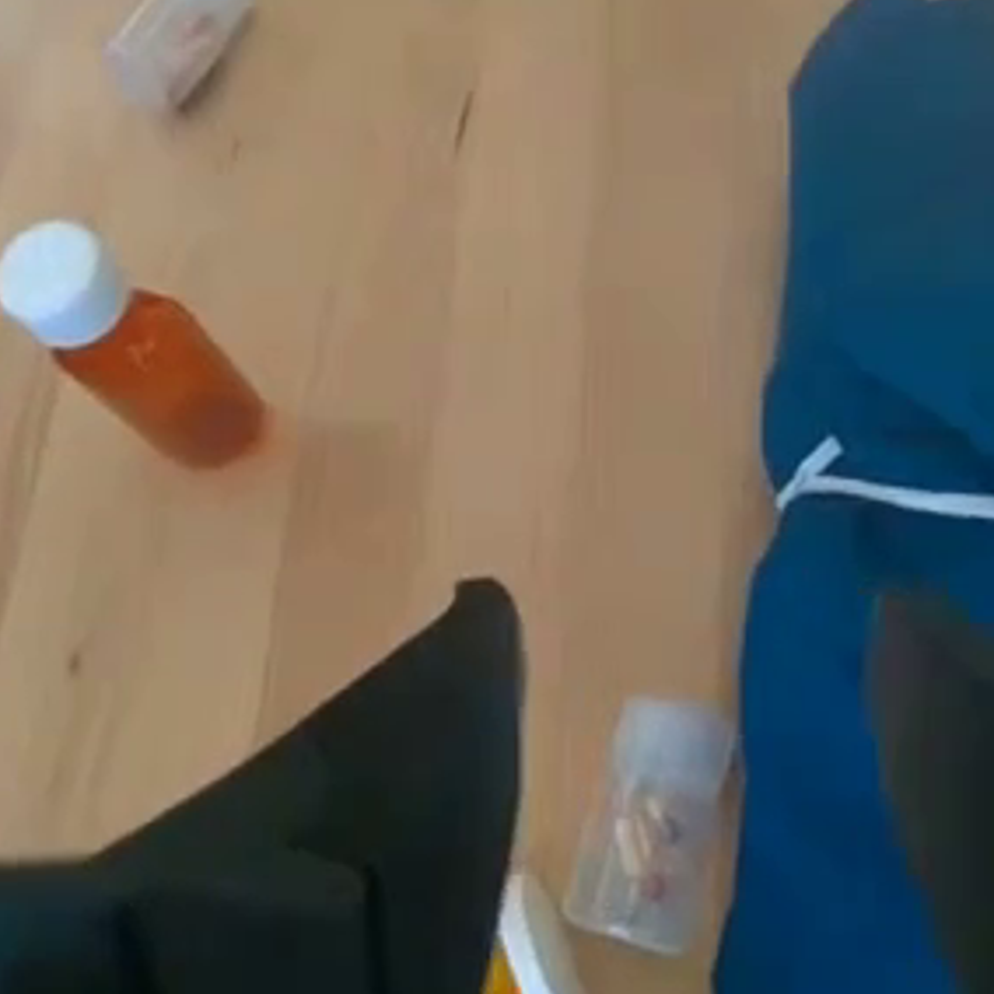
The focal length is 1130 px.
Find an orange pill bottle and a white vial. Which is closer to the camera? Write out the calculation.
Orange pill bottle: at (138, 351), depth: about 31.0 cm
White vial: at (183, 26), depth: about 43.1 cm
Depths: 31.0 < 43.1
Answer: orange pill bottle
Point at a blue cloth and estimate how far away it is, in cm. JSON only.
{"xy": [939, 365], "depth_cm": 26.3}
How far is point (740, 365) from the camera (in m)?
0.366
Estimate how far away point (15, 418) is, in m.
0.393
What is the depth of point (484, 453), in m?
0.365
